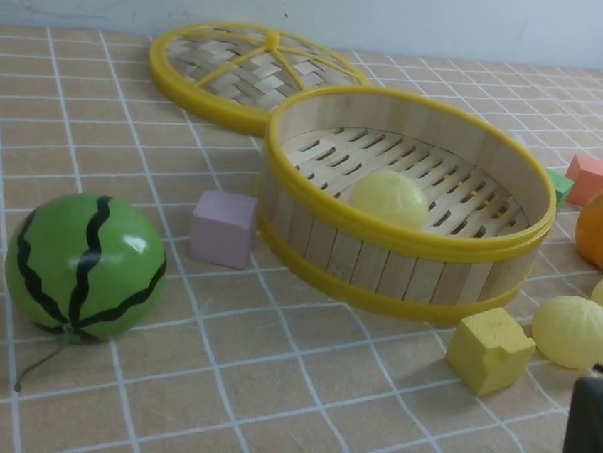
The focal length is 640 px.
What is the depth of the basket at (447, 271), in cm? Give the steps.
True size ≈ 19.2 cm
Opposite edges: (268, 159), (536, 253)
Size in the image = √((536 − 268)² + (253 − 159)²) = 284 px
Distance from the camera = focal length × true size / size in the image = 640 × 19.2 / 284 = 43.3 cm
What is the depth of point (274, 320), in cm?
39.8
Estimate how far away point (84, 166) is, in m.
0.472
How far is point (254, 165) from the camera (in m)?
0.531
